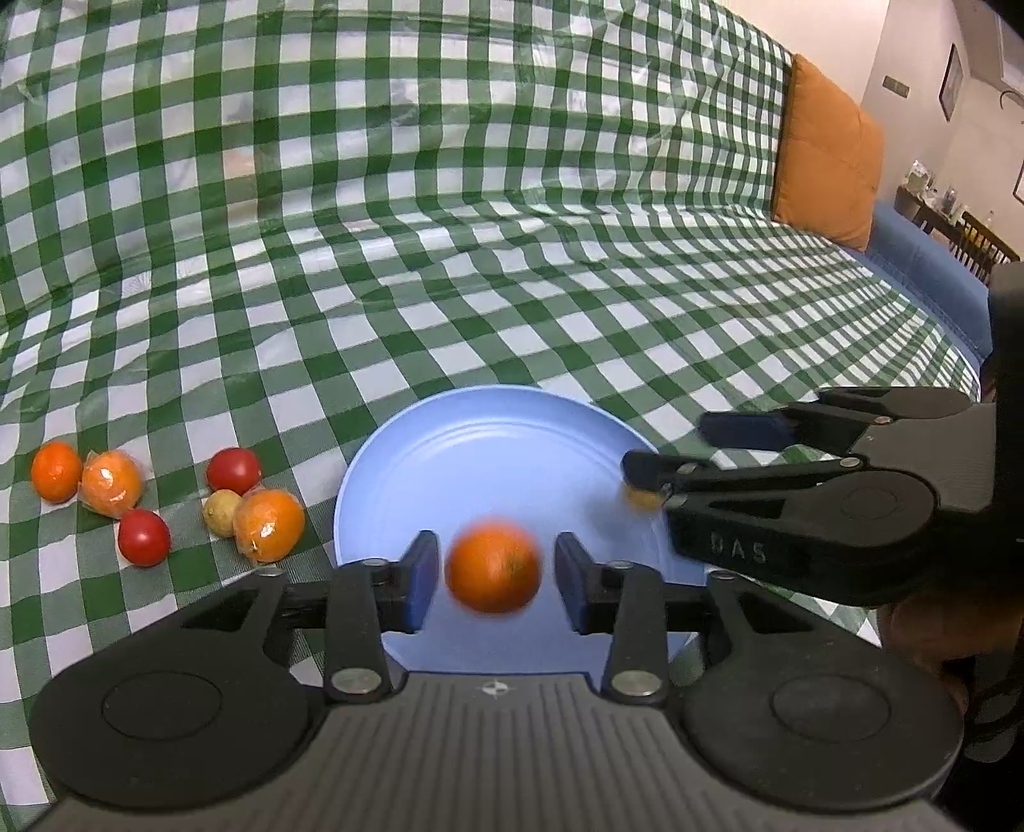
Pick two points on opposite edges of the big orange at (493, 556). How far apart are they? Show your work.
Physical size ≈ 3.2 cm
Opposite edges: (493, 518), (493, 614)
Size in pixels = 614 - 518 = 96 px
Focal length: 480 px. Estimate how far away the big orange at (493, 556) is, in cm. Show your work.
Depth = focal length · physical size / size in pixels = 480 · 3.2 / 96 = 16.0 cm
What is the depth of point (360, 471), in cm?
24.7
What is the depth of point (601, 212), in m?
0.619
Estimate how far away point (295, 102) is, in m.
0.367
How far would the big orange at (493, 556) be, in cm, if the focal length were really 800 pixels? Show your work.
Depth = focal length · physical size / size in pixels = 800 · 3.2 / 96 = 26.7 cm
